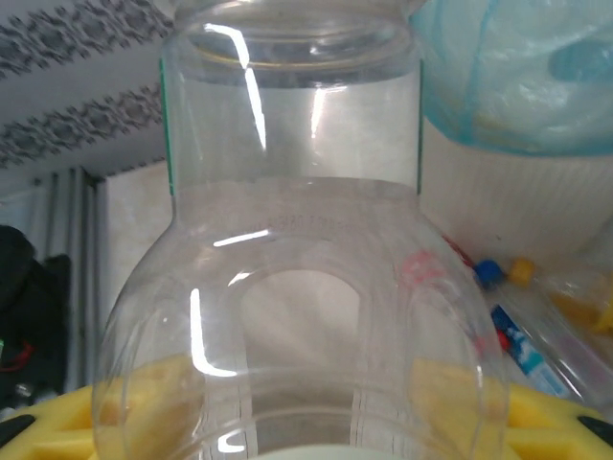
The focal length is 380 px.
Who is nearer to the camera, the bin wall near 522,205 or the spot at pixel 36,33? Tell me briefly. Going with the bin wall near 522,205.
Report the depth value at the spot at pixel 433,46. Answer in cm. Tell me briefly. Approximately 29.3 cm.
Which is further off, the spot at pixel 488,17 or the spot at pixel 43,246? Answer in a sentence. The spot at pixel 43,246 is farther.
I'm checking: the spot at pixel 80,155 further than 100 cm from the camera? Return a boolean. False
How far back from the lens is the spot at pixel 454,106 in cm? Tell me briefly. Looks like 30.4 cm.
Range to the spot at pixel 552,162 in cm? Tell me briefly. Roughly 29.1 cm from the viewpoint.
